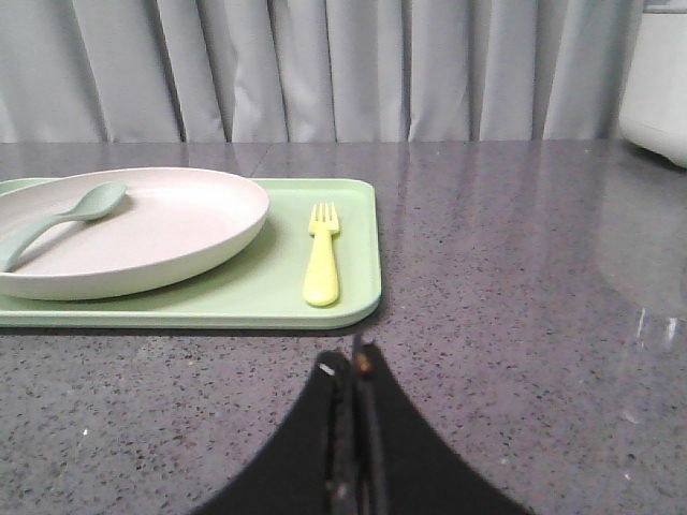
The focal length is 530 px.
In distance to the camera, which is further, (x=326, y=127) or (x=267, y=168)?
(x=326, y=127)

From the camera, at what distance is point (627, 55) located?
68.7cm

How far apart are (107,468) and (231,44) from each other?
0.617 m

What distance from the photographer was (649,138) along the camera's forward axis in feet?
1.925

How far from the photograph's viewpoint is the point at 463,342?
28.8 centimetres

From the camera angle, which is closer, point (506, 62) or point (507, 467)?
point (507, 467)

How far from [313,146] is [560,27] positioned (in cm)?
34.6

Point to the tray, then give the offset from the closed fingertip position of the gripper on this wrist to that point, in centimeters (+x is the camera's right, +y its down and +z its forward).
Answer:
(268, 305), offset (-4.7, 0.5, 20.8)

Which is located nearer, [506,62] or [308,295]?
[308,295]

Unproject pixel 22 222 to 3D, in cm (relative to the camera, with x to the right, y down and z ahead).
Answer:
(-26.0, -1.8, 43.6)

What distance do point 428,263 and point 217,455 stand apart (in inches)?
8.27

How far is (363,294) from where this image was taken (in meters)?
0.333

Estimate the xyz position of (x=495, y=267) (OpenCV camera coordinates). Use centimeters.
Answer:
(10.9, 1.6, 37.2)

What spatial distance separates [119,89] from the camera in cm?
72.6

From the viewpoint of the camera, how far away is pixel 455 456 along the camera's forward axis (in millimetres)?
73

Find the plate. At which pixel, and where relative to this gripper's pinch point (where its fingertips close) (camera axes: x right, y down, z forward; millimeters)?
(161, 231), offset (-151, -43, 323)

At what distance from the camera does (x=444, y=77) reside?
0.699 m

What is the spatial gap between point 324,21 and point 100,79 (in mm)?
313

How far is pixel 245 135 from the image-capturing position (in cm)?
75.1

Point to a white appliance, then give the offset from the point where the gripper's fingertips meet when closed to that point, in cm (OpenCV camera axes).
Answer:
(657, 86), offset (33.5, -20.1, 45.1)
